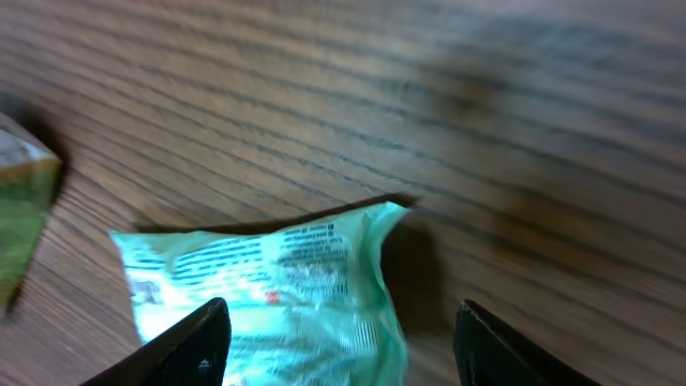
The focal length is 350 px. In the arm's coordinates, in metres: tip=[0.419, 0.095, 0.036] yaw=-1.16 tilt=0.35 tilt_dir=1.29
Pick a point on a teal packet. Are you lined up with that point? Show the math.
Teal packet: pixel (296, 279)
Going straight down, the gripper lands at: (360, 277)
Offset right in the picture: about -0.023 m
Offset up in the picture: about -0.003 m
Picture right, in the arm's axes = (cos(yaw), sin(yaw)) = (cos(-1.16), sin(-1.16)) = (0.399, -0.917)
Picture up, in the arm's axes = (-sin(yaw), cos(yaw)) = (0.917, 0.399)
Move = offset right * picture right + offset up * picture up = -0.023 * (0.399, -0.917) + (-0.003) * (0.917, 0.399) = (-0.012, 0.020) m
New position = tip + move = (0.419, 0.095) + (-0.012, 0.020) = (0.407, 0.115) m
Distance to move = sqrt((-0.012)^2 + 0.020^2) = 0.023 m
Lined up (within 0.02 m)? 0.023 >= 0.02, so no
